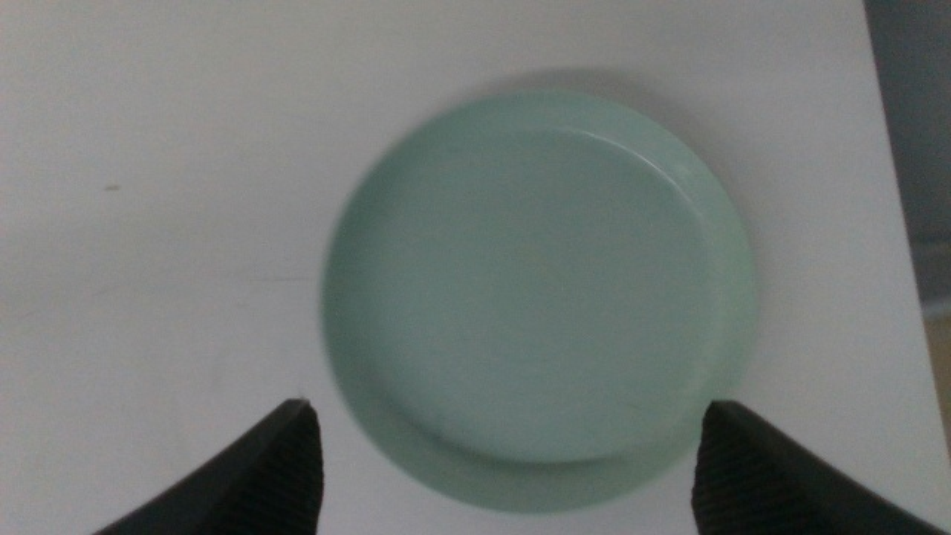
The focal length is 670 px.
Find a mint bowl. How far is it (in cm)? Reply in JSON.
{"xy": [535, 290], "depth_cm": 29.8}
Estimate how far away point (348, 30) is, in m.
0.333
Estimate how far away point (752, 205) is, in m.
0.303
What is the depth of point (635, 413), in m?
0.285
